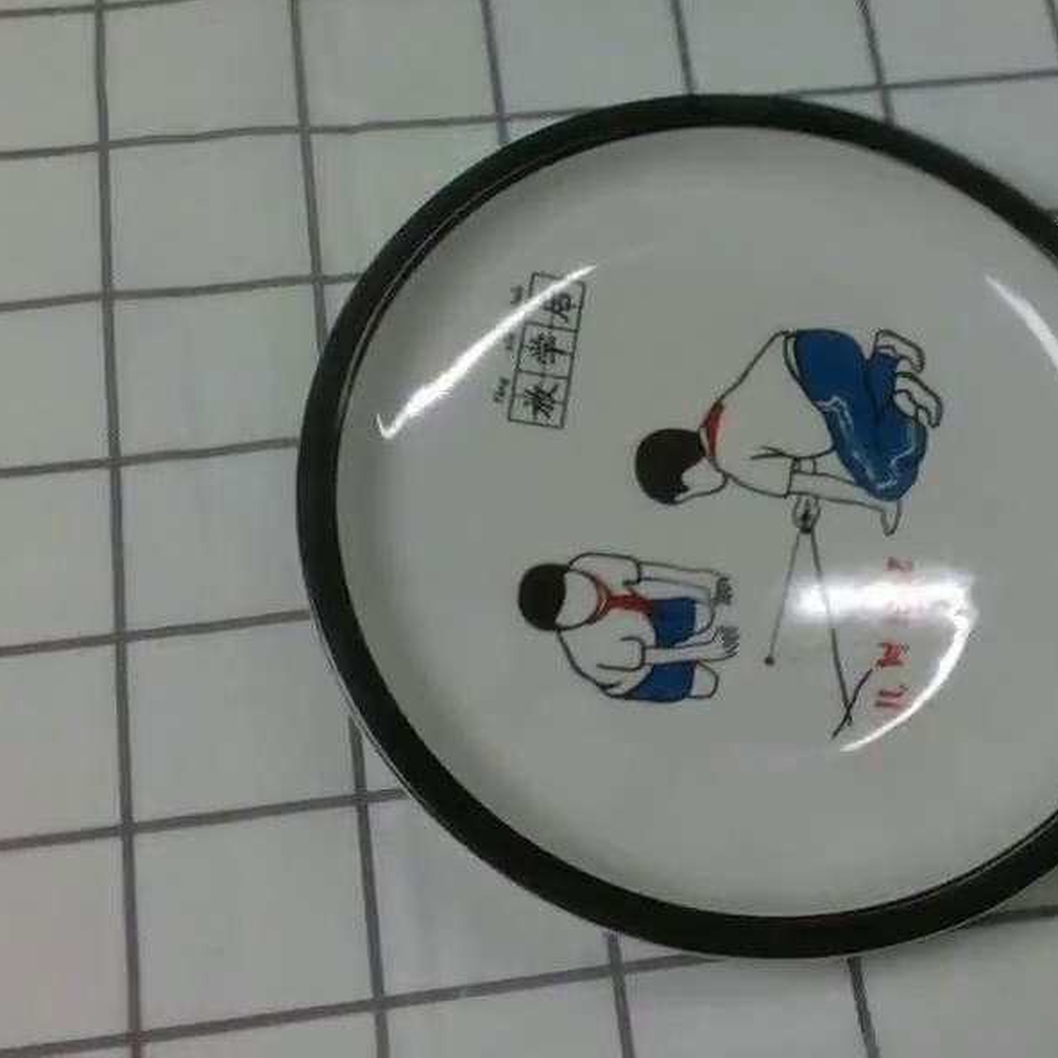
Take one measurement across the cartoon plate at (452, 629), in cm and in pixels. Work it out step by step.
True size ≈ 18.6 cm
Edges: (496, 868), (997, 179)
Size in the image = √((997 − 496)² + (868 − 179)²) = 852 px
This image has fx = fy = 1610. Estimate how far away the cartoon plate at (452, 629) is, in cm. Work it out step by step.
Depth = focal length × true size ÷ size in the image = 1610 × 18.6 ÷ 852 = 35.1 cm
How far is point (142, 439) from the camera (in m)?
0.356
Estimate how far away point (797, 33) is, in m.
0.404
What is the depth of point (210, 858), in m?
0.326
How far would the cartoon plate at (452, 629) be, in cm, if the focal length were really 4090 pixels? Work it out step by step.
Depth = focal length × true size ÷ size in the image = 4090 × 18.6 ÷ 852 = 89.3 cm
